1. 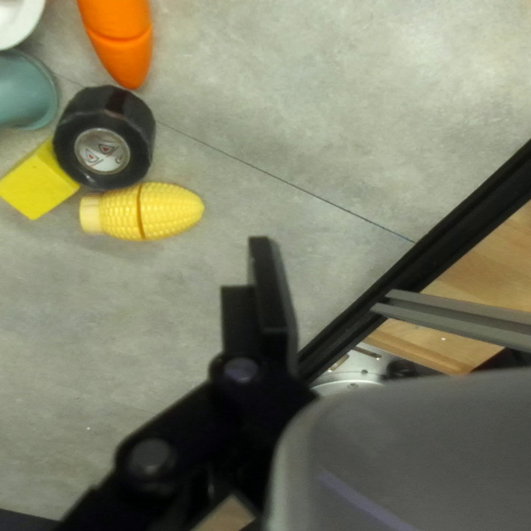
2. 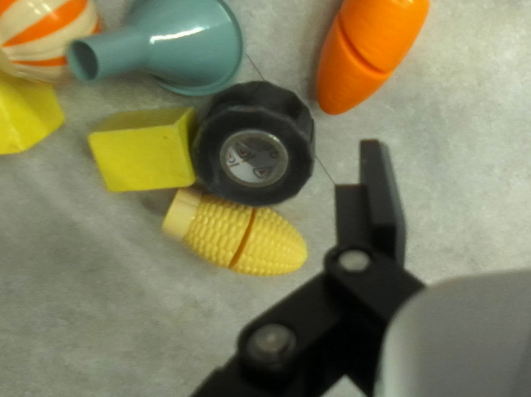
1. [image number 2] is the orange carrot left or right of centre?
right
